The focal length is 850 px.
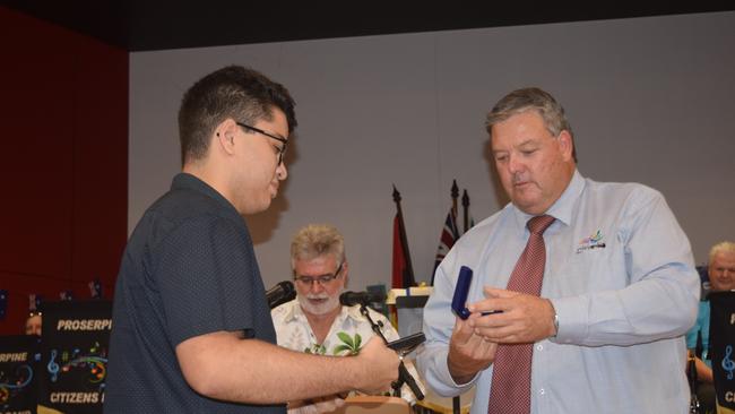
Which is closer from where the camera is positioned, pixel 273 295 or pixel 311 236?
pixel 273 295

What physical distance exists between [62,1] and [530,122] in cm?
570

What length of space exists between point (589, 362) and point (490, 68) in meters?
6.34

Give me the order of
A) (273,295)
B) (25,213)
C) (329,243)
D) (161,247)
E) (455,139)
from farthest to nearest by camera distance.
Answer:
(455,139)
(25,213)
(329,243)
(273,295)
(161,247)

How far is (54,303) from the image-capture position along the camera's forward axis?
397cm

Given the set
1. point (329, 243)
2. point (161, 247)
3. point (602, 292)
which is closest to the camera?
point (161, 247)

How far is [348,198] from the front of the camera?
8.41 m

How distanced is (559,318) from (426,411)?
7.69 feet

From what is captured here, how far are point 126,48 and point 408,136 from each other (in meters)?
3.04

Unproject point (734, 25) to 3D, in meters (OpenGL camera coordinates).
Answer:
(3.52, 1.74, -8.19)

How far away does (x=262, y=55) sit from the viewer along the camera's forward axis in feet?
28.5

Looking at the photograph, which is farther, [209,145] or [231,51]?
[231,51]

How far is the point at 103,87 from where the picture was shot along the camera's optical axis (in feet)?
27.4

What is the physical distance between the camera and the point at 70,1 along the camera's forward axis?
23.7ft

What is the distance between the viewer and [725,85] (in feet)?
26.7

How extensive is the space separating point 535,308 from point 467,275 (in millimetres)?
193

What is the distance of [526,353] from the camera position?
7.92 ft

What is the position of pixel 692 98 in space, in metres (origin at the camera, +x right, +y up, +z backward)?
(3.09, 1.03, -8.12)

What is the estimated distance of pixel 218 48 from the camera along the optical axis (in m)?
8.80

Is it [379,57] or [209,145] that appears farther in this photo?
[379,57]

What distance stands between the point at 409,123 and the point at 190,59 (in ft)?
7.84

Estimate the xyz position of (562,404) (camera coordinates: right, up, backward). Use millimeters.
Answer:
(528, -534, -2309)

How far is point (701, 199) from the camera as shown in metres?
7.98
